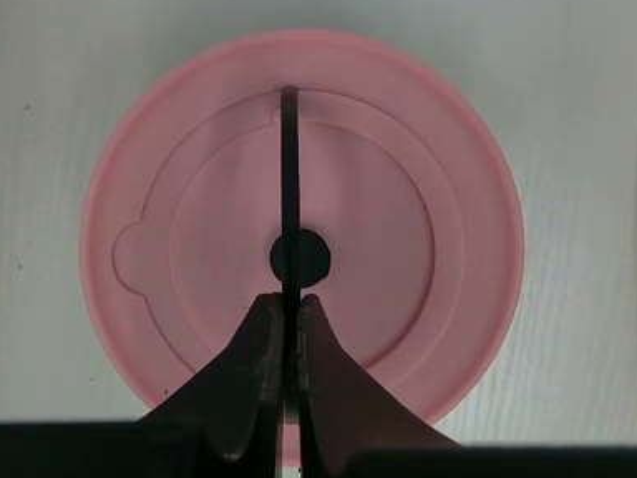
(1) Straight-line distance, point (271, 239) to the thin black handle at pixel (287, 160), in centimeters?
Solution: 2.3 cm
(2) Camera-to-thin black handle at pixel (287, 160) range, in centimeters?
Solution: 17.1 cm
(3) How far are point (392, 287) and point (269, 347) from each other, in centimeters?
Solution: 7.8 cm
